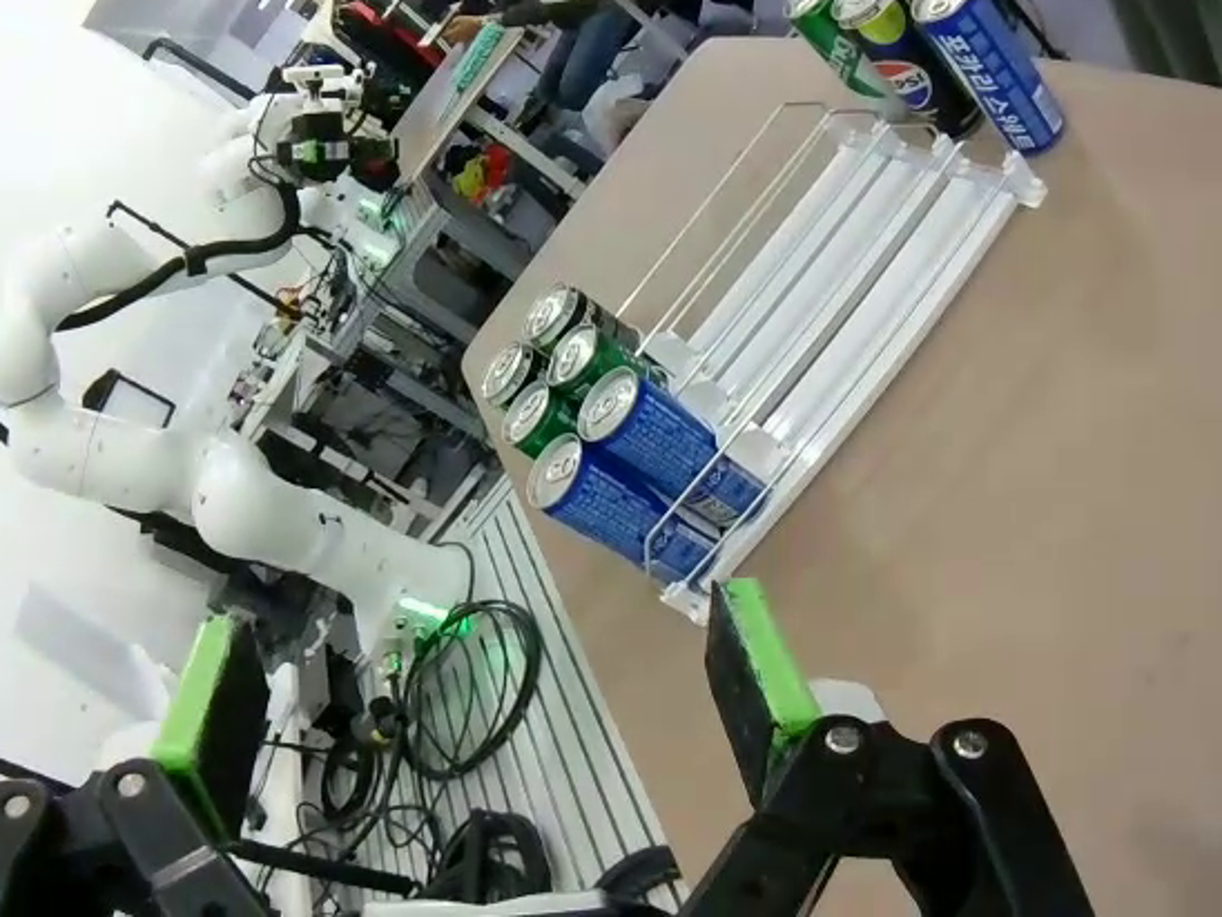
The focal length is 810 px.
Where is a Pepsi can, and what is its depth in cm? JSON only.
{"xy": [578, 487], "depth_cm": 47.9}
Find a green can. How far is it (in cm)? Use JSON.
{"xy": [540, 416], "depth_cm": 55.3}
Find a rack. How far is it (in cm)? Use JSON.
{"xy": [832, 275], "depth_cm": 58.3}
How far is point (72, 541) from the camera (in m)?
3.23
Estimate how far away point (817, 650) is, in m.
0.44
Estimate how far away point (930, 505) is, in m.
0.42
